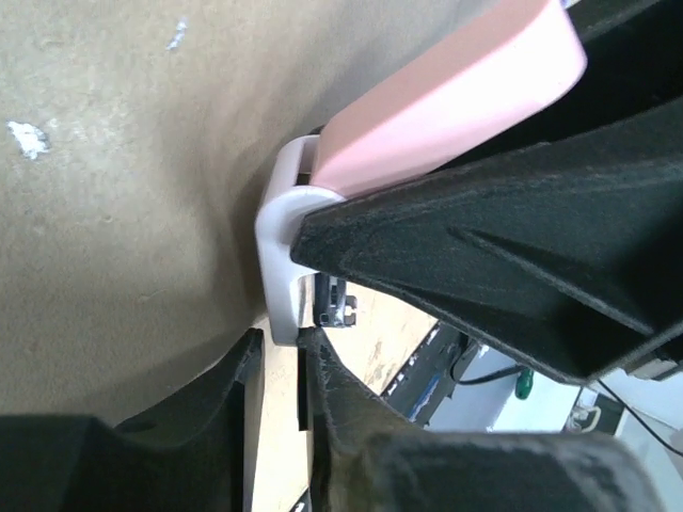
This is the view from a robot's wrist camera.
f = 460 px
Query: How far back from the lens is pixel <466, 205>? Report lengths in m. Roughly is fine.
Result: 0.09
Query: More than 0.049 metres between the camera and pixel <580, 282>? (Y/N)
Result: Y
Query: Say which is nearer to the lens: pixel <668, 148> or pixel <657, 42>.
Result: pixel <668, 148>
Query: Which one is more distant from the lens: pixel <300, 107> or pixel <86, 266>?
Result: pixel <300, 107>
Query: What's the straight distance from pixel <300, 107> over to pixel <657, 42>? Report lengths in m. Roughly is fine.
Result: 0.09
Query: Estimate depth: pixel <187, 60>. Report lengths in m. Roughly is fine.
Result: 0.10
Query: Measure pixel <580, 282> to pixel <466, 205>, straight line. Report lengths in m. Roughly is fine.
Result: 0.03
